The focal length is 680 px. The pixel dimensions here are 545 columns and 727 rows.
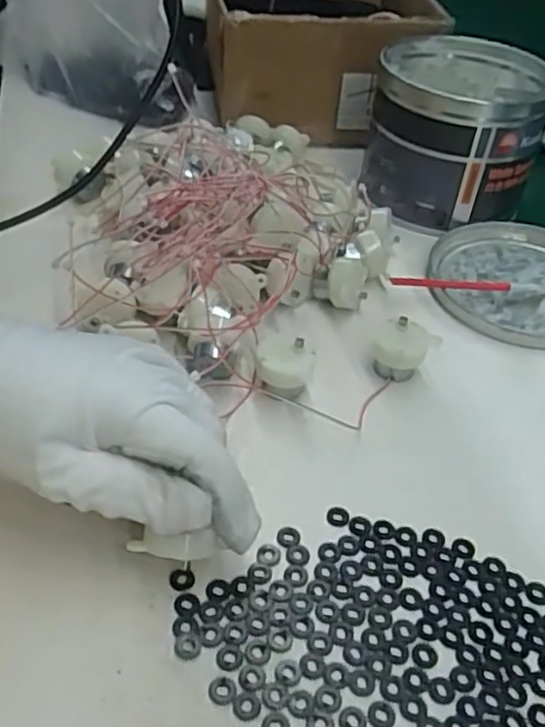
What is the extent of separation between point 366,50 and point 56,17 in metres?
0.284

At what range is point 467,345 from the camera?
423 millimetres

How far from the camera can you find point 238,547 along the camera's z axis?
10.94 inches

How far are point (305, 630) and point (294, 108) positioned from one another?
44.7cm

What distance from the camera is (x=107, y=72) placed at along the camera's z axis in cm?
61.4

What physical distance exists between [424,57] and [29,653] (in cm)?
50.4

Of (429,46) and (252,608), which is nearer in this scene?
(252,608)

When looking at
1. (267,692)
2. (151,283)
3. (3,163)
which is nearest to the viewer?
(267,692)

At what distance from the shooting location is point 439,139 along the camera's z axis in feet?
1.547

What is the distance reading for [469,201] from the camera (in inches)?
19.62

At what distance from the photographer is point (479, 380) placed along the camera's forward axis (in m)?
0.400

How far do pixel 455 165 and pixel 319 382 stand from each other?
0.200m

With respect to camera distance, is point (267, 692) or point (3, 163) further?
point (3, 163)

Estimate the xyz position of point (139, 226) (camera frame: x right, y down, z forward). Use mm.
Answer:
(-85, -86, 438)

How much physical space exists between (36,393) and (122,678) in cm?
11.5

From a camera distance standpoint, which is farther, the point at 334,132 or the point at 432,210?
the point at 334,132

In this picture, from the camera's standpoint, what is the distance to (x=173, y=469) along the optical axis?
0.272m

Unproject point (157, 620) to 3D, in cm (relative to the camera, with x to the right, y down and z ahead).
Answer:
(-4.7, 10.6, 27.9)

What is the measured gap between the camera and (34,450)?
26.1 centimetres

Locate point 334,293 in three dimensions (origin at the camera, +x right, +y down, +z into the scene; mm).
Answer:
(39, -44, 434)

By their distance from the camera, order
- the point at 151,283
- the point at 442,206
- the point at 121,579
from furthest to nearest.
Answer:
1. the point at 442,206
2. the point at 151,283
3. the point at 121,579

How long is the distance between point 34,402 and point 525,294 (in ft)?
1.086

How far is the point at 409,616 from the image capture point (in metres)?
0.287
